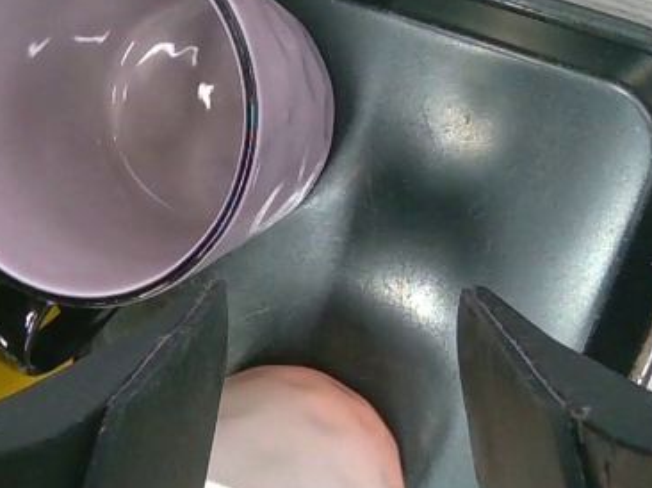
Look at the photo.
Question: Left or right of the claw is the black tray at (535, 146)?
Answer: Right

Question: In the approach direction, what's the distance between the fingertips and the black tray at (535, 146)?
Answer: 7.4 centimetres

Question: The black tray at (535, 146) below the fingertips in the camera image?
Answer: No

